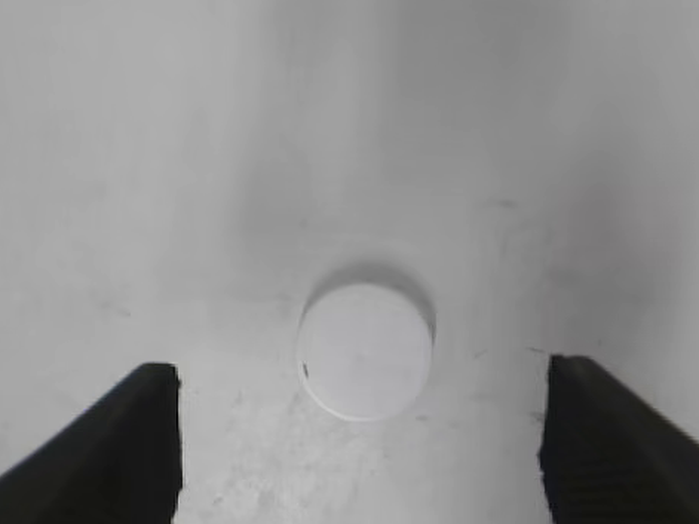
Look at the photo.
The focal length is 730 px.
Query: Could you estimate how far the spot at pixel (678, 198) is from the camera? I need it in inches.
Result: 7.6in from the camera.
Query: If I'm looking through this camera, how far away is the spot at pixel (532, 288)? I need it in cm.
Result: It's 19.7cm away.
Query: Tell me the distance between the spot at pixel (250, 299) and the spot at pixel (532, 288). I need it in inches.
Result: Roughly 3.1in.
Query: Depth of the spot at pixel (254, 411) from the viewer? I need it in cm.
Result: I'd say 20.6cm.
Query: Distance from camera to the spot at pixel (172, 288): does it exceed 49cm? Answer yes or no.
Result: no
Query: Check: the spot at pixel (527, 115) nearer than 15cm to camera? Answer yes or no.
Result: no
